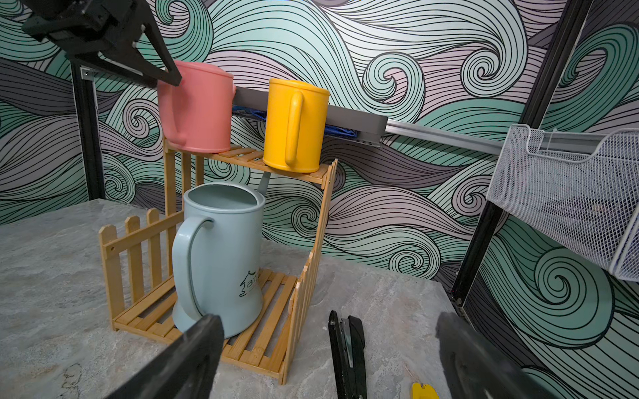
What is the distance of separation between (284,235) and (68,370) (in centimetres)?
47.4

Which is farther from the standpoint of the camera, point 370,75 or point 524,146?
point 370,75

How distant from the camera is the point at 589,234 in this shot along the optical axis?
28.7 cm

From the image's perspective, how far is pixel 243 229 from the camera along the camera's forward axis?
32.4 cm

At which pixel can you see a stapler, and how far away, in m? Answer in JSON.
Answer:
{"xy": [346, 346], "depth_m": 0.382}

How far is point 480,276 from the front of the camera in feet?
1.99

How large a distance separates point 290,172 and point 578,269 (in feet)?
1.65

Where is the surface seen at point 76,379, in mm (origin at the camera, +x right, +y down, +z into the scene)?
(-323, 221, 290)

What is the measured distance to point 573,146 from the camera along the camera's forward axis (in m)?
0.37

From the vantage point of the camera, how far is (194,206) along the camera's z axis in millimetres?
300

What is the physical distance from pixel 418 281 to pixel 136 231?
655 millimetres

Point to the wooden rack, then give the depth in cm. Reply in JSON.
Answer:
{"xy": [263, 332], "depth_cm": 37.9}

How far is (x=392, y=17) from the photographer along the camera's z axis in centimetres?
53.2

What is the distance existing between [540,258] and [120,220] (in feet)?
3.27

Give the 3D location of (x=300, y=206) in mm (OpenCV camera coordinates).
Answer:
(-75, 28, 684)

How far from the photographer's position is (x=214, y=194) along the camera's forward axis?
354mm

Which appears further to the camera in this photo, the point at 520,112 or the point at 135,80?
the point at 520,112

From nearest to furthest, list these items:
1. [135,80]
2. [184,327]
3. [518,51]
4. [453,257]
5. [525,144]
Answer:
1. [135,80]
2. [184,327]
3. [525,144]
4. [518,51]
5. [453,257]

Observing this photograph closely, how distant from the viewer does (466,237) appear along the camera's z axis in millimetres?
632
